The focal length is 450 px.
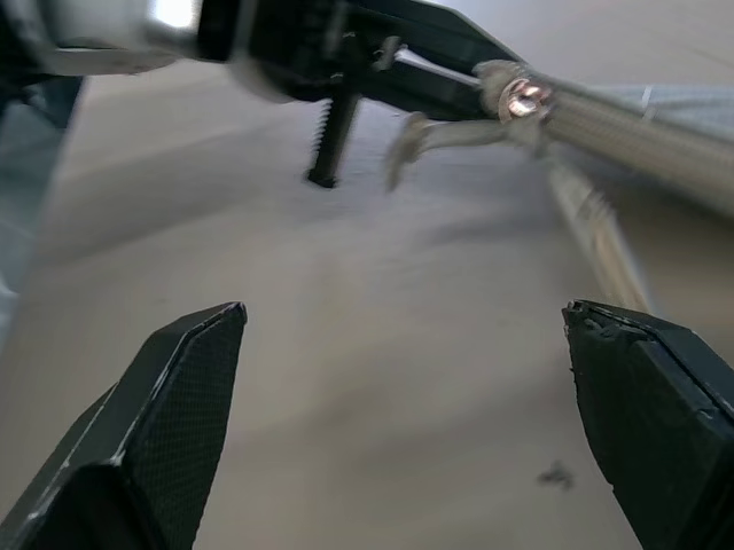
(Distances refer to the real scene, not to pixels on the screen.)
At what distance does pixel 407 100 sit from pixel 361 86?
17mm

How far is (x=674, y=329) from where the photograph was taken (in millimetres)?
73

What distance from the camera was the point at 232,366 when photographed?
9.5cm

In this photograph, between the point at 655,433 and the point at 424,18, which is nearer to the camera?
the point at 655,433

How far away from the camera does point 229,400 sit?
0.094 meters

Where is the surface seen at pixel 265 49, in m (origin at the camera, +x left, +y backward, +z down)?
(0.030, -0.141, -0.070)

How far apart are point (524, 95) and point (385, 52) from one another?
50mm

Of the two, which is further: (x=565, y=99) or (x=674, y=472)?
(x=565, y=99)

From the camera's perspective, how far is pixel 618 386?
77 mm

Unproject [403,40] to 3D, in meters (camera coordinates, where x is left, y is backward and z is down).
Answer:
(-0.014, -0.153, -0.080)

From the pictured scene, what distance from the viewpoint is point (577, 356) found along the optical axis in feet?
0.306

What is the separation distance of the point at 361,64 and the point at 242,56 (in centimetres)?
4.0

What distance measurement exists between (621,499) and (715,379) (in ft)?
0.088

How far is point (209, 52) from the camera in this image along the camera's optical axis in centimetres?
14.6

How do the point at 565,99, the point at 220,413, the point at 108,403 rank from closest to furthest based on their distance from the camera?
the point at 108,403 → the point at 220,413 → the point at 565,99

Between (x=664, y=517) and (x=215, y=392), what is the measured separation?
7.4 centimetres

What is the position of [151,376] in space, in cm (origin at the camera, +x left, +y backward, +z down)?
(3.0, -6.5, 1.5)

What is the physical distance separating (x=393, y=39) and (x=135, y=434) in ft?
0.474

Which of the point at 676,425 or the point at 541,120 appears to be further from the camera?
the point at 541,120

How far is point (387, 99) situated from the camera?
0.161m

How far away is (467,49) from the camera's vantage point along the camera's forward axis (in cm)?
15.0

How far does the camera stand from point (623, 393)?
0.245 feet

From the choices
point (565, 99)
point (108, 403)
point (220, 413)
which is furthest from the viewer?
point (565, 99)
